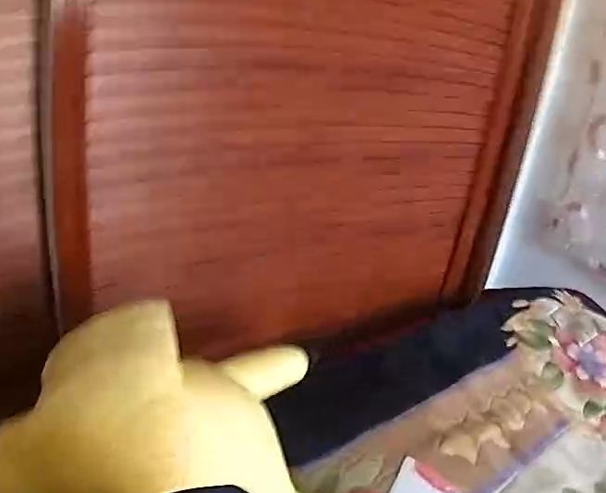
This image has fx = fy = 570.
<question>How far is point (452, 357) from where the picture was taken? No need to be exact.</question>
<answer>92 cm</answer>
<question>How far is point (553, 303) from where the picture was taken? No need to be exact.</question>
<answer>116 cm</answer>
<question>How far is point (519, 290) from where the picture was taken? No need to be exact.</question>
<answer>120 cm</answer>
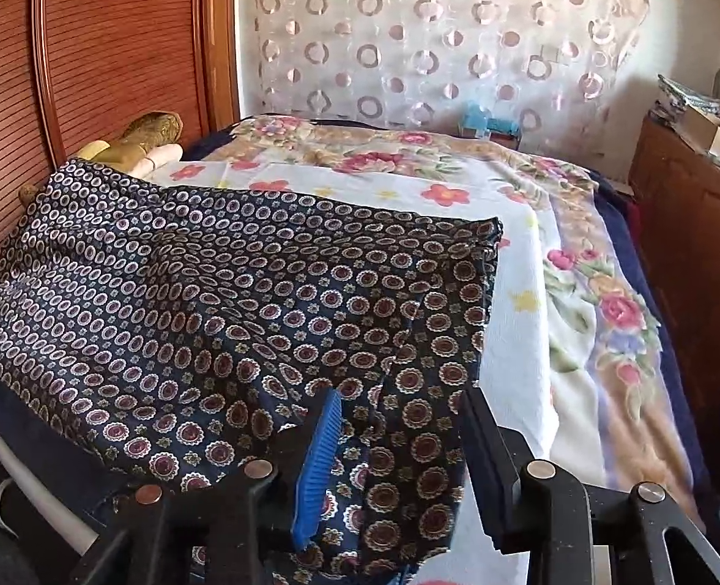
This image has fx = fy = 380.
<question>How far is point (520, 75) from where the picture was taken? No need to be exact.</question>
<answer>167 cm</answer>
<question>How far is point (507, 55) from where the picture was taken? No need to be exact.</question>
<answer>163 cm</answer>
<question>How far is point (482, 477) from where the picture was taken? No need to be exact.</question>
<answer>8 cm</answer>
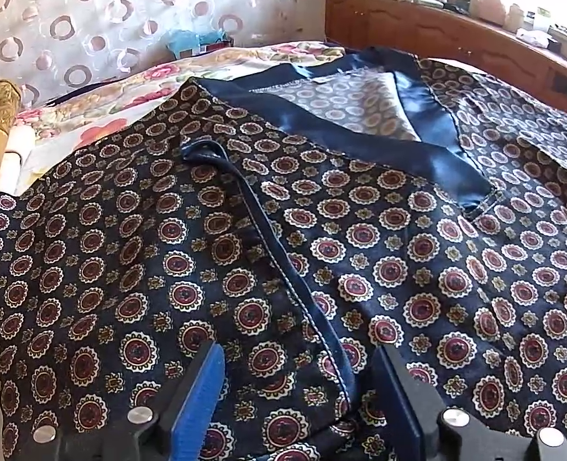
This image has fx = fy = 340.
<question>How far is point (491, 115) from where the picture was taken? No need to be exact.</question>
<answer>25 cm</answer>
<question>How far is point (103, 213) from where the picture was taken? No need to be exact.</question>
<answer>17 cm</answer>
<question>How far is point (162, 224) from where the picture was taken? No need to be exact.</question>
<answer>16 cm</answer>
